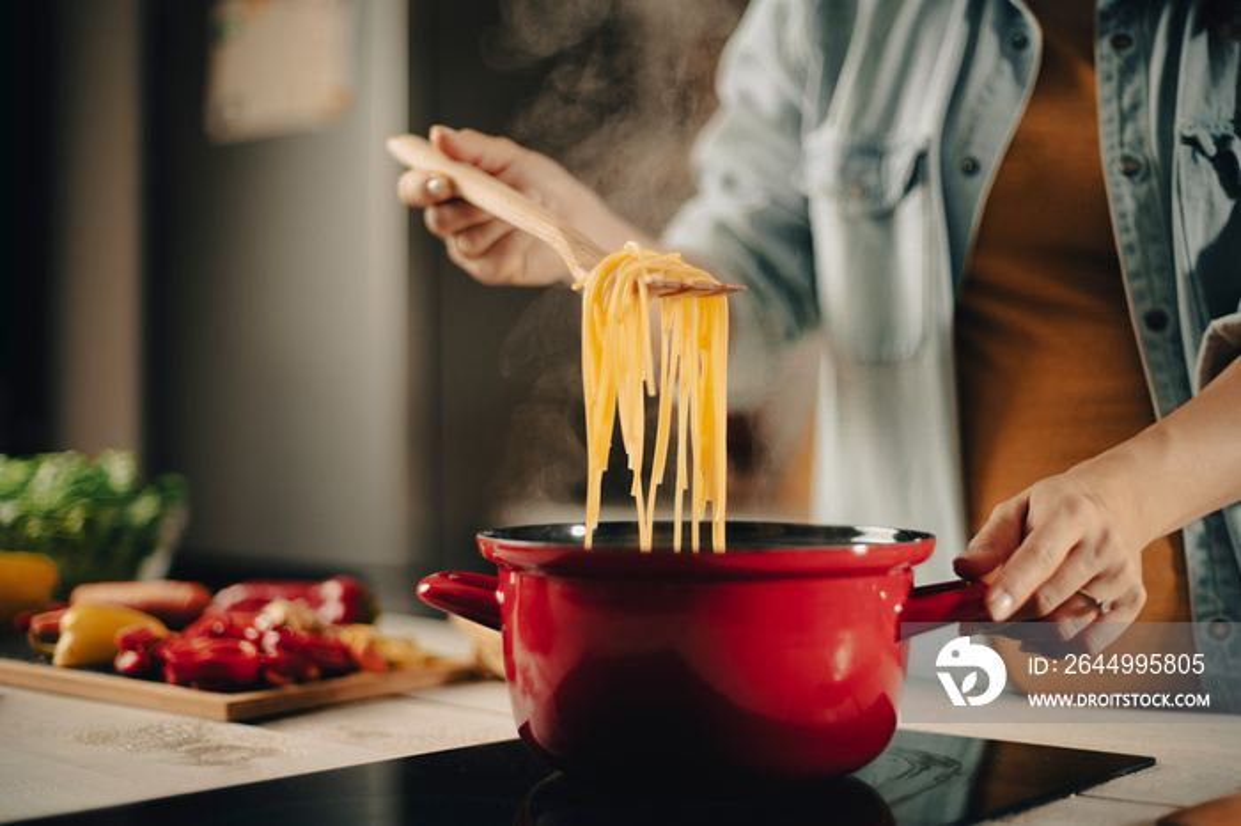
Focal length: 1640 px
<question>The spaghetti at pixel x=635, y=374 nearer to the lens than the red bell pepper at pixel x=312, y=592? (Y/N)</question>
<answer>Y</answer>
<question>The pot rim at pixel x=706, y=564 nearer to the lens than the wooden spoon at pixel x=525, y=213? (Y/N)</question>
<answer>Y</answer>
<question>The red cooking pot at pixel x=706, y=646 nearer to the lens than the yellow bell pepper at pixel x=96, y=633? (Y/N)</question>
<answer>Y</answer>
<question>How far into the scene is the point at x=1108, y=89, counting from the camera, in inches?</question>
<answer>45.0 in</answer>
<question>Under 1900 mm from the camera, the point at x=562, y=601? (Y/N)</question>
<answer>Y</answer>
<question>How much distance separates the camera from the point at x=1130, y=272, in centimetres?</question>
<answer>111.7 cm</answer>
